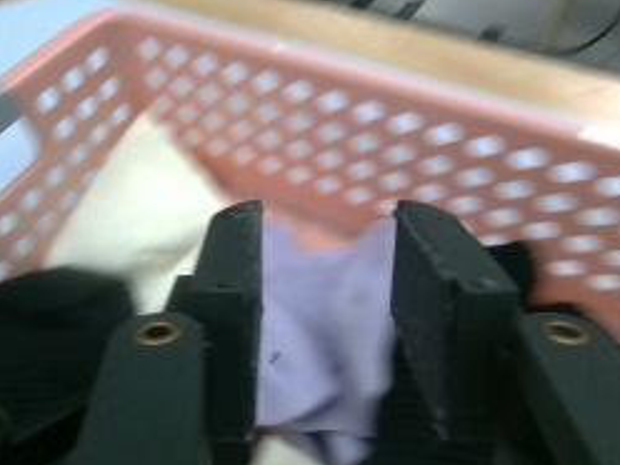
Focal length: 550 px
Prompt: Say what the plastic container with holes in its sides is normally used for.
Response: It is normally used for holding or carrying things such as laundry.

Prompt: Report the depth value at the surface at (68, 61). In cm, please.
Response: 22.2

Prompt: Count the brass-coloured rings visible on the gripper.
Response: Two

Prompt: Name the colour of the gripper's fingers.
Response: Black

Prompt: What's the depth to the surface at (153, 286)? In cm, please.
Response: 23.2

